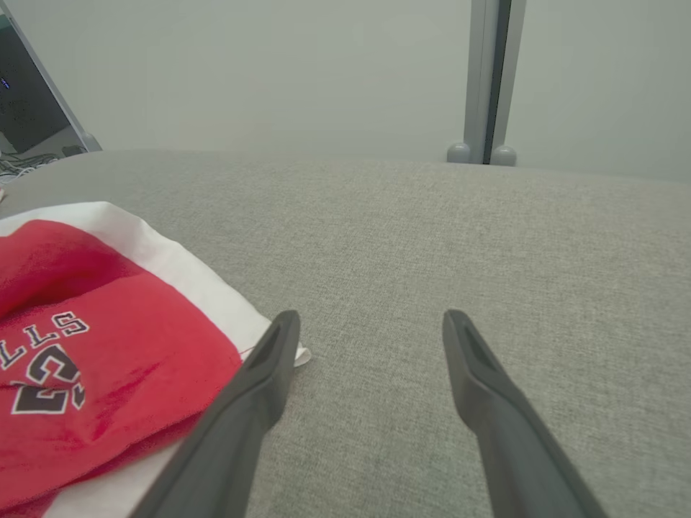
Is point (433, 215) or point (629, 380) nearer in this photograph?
point (629, 380)

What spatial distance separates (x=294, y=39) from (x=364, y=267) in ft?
1.81

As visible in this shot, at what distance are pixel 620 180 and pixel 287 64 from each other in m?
0.56

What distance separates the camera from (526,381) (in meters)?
0.14

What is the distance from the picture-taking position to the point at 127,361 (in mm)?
141

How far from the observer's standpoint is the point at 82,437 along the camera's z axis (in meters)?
0.12

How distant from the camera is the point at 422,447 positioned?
0.420 feet

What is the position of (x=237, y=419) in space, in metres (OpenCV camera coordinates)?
(-0.022, 0.033, 0.070)

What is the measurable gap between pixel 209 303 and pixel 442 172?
218 mm

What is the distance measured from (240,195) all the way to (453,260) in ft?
0.63

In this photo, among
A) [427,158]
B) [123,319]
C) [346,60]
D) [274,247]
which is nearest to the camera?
[123,319]

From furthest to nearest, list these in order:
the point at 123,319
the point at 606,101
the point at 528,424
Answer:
1. the point at 606,101
2. the point at 123,319
3. the point at 528,424

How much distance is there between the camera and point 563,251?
19.8 cm

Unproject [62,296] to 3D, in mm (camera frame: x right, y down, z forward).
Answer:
(-139, 18, 177)

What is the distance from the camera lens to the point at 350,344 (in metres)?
0.17

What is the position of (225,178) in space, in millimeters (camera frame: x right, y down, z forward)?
(-112, -75, 347)

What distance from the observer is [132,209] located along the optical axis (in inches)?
12.53

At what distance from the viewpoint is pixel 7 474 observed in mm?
111

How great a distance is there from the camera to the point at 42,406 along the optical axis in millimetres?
130

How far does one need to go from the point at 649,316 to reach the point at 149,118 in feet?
3.27

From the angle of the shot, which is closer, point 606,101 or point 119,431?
point 119,431

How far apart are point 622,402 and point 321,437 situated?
11.9 centimetres

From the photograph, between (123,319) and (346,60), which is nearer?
(123,319)
